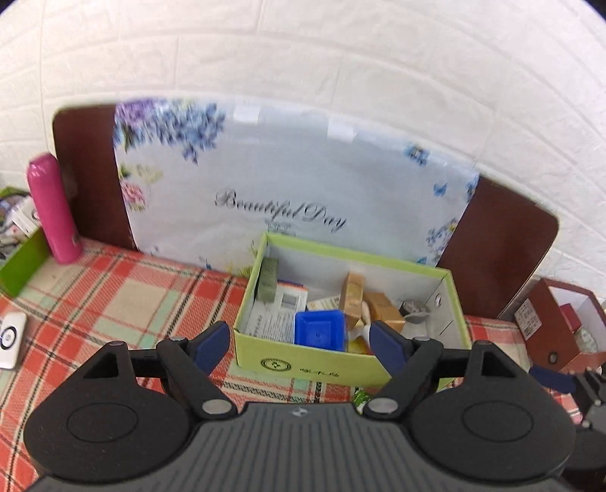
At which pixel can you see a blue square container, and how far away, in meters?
(320, 333), 0.293 meters

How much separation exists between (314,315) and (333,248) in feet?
0.36

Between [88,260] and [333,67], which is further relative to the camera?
[88,260]

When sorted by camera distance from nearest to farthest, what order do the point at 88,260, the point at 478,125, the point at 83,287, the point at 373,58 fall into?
the point at 373,58, the point at 478,125, the point at 83,287, the point at 88,260

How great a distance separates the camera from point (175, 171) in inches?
12.85

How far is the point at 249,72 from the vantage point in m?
0.27

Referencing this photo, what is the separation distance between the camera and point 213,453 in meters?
0.04

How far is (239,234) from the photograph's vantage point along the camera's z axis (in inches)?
15.23

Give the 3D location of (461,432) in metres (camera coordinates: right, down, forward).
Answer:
(0.036, 0.039, 0.046)

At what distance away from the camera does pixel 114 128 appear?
289 mm

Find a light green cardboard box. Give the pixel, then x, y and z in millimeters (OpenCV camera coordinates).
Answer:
[311, 363], at (13, 114, 284)

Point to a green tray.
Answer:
(23, 261)

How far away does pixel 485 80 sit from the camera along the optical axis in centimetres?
22.9

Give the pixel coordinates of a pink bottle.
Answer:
[53, 208]

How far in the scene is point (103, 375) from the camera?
0.07 meters

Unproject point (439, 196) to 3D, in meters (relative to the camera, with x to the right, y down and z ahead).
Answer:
(0.176, -0.075, 0.315)

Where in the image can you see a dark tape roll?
(415,307)

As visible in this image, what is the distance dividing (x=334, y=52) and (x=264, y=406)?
12.50 inches

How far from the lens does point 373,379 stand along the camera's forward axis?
303mm

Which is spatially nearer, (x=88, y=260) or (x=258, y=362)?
(x=258, y=362)

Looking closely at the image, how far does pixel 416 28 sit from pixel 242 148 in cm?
24.6

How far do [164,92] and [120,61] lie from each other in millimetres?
91
